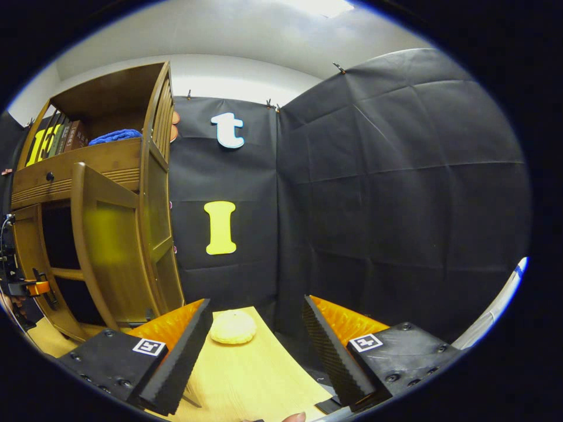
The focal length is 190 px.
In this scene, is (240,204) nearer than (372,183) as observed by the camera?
No

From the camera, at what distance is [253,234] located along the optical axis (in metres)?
1.01

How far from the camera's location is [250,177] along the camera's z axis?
1.02m

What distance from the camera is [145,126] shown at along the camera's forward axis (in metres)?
0.32

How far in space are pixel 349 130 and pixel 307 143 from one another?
269 mm

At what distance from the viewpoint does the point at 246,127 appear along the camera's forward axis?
1.04 metres

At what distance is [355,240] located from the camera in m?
0.72

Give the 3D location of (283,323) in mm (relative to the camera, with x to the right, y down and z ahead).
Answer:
(43, 823, 1014)

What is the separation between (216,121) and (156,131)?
0.60m

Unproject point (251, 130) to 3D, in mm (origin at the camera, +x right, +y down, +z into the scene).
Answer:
(-171, -568, 1055)

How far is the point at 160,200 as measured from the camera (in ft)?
1.70

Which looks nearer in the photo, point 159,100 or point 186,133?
point 159,100

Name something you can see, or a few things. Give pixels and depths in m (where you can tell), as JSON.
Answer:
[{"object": "blue cloth", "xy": [114, 136], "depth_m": 0.322}, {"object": "light wooden table", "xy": [252, 381]}, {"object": "cabinet", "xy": [75, 170]}, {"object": "round pale bun", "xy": [233, 327], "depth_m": 0.511}]

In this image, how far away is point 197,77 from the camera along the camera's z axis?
36.90 inches

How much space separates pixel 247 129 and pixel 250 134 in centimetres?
4.6

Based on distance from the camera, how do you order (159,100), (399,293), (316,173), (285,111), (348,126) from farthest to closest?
(285,111)
(316,173)
(348,126)
(399,293)
(159,100)

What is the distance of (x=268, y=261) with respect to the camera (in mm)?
1059

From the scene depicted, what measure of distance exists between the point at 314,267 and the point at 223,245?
47.9 cm
